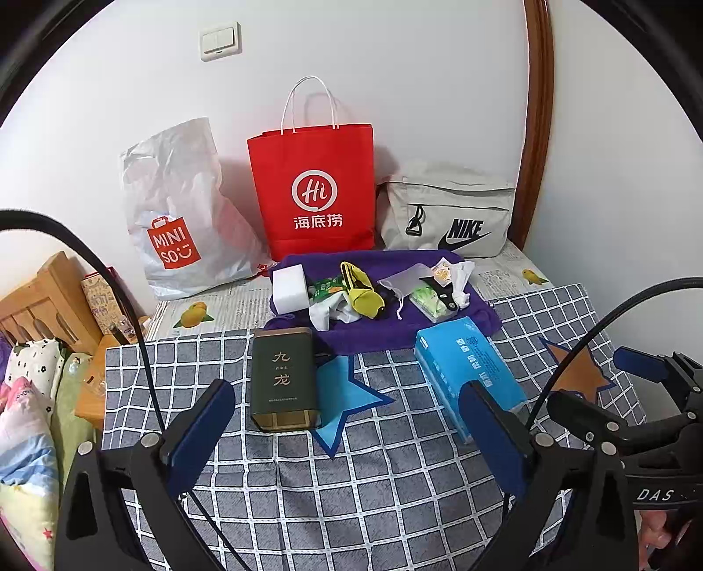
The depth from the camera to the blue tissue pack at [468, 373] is 30 centimetres.
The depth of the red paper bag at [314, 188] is 47 centimetres.
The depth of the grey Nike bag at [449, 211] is 51 centimetres.
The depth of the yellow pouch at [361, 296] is 40 centimetres.
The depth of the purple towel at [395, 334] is 38 centimetres.
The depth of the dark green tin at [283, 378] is 30 centimetres.
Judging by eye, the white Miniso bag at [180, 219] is 37 centimetres from the camera.
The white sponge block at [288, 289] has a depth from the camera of 40 centimetres.
